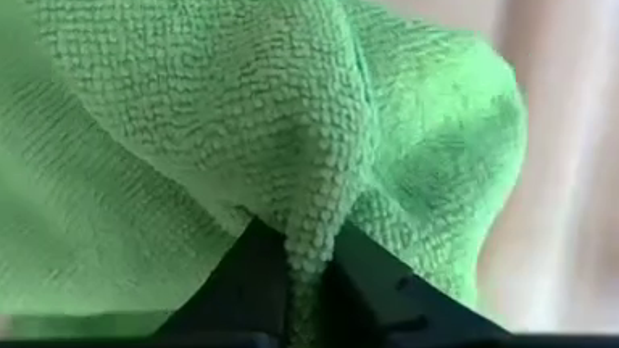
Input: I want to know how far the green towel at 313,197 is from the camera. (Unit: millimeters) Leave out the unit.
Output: 91
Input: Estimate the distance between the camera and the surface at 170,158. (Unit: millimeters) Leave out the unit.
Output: 107
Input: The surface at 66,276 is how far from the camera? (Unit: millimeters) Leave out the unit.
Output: 128
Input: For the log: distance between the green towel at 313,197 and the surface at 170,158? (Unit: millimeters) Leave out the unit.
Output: 34
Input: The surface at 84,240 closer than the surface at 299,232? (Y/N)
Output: N
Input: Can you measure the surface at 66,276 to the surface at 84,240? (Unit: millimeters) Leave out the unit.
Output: 11
